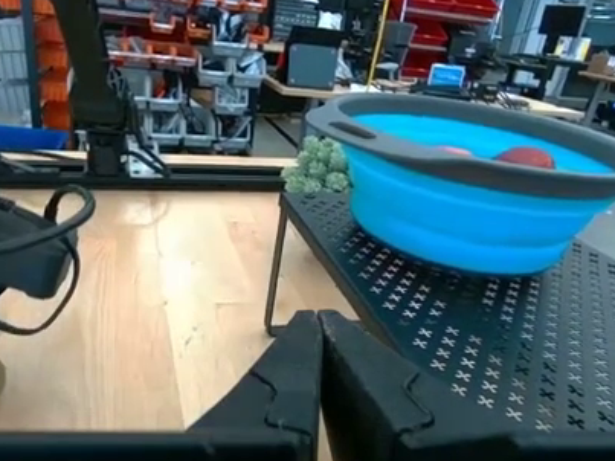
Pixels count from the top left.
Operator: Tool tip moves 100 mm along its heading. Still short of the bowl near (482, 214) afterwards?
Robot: Yes.
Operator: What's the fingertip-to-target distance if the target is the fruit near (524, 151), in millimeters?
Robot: The fruit near (524, 151) lies roughly 301 mm from the fingertips.
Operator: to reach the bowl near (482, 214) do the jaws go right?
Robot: Yes.
